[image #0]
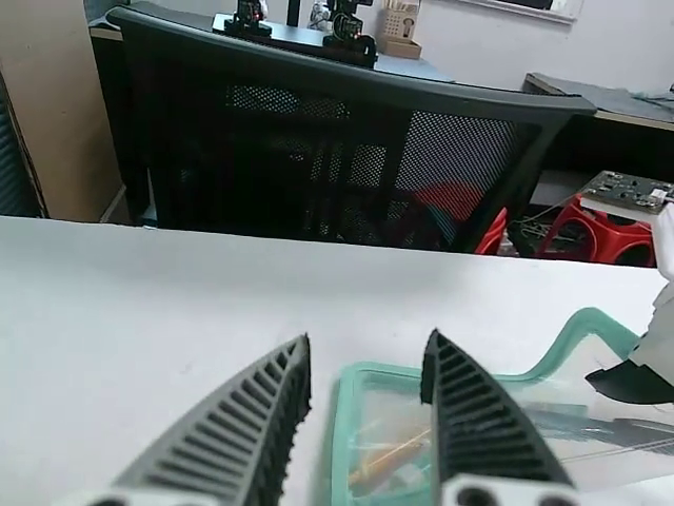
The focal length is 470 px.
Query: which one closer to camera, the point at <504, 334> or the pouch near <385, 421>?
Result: pouch near <385, 421>
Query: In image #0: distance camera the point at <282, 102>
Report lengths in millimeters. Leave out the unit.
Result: 528
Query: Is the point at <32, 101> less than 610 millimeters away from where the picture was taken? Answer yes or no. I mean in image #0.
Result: No
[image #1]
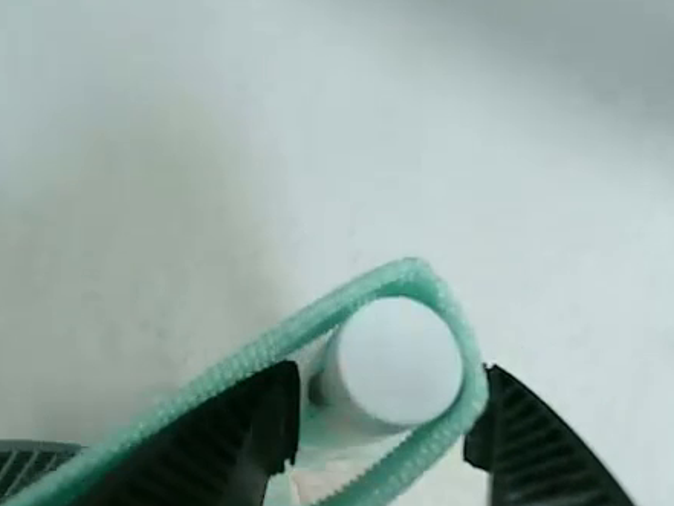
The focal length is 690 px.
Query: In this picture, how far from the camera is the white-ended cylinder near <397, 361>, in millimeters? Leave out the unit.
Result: 120
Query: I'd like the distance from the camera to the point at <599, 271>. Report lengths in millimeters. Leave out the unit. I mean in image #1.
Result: 329
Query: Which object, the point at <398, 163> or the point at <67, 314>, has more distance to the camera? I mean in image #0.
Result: point at <398, 163>
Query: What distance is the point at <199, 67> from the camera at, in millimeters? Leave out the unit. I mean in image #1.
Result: 351
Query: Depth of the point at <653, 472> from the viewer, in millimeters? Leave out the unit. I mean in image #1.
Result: 302
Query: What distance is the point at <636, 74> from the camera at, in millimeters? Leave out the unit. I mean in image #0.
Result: 2396
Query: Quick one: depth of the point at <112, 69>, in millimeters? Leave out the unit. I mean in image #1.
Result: 347
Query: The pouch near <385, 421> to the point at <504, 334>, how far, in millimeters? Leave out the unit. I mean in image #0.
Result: 165
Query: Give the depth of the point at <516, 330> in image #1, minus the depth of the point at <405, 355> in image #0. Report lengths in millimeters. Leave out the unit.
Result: -51
